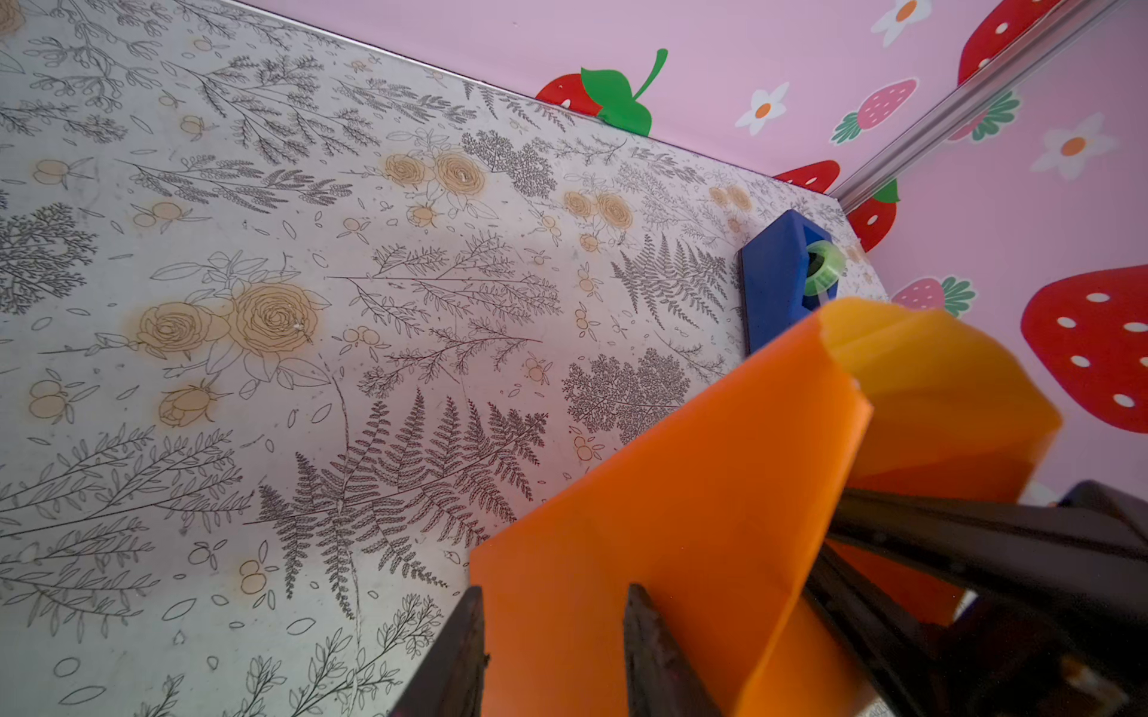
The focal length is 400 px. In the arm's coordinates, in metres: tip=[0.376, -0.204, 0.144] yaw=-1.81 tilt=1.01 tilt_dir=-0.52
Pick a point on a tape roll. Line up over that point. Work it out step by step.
Tape roll: at (827, 260)
Where the gripper would land: (444, 608)
Offset right in the image ≈ 0.296 m
Offset up in the image ≈ 0.258 m
Image right, in the arm's axes = (cos(yaw), sin(yaw)) = (cos(-1.81), sin(-1.81)) = (-0.237, -0.972)
Image up, in the arm's axes = (-sin(yaw), cos(yaw)) = (0.972, -0.237)
Move = offset right × image right + offset up × image up = 0.296 × (-0.237, -0.972) + 0.258 × (0.972, -0.237) = (0.181, -0.349) m
Target = tip + move = (0.376, -0.204) + (0.181, -0.349) = (0.557, -0.553) m
Distance to move = √(0.181² + (-0.349)²) = 0.393 m
Lined up before moving (within 0.02 m)? 0.393 ≥ 0.02, so no
